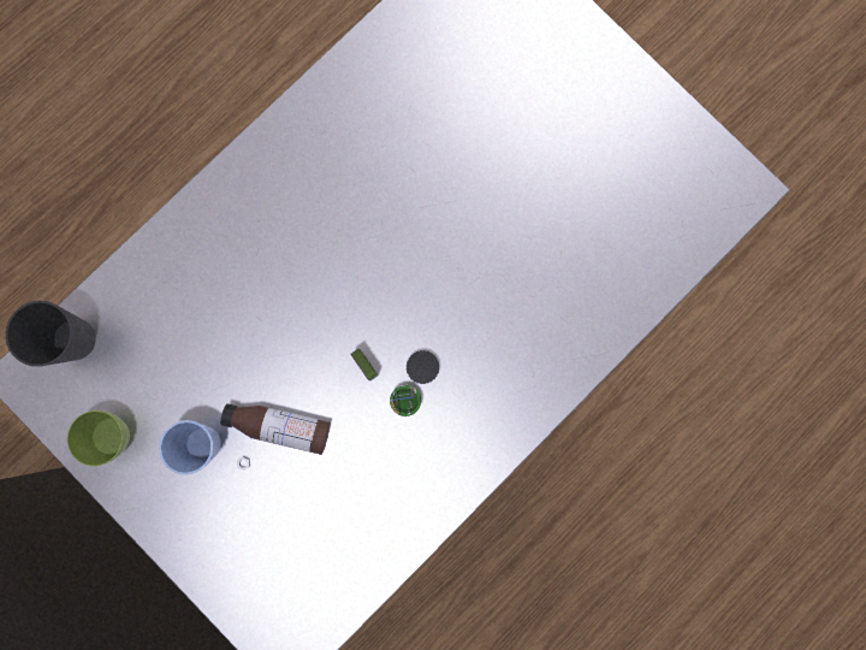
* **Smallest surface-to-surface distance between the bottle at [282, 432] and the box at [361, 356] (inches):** 3.0
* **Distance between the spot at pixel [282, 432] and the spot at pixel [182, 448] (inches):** 5.5
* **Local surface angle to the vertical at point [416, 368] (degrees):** 90
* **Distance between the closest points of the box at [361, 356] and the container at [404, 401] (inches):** 1.1
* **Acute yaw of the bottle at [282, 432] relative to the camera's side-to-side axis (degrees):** 13
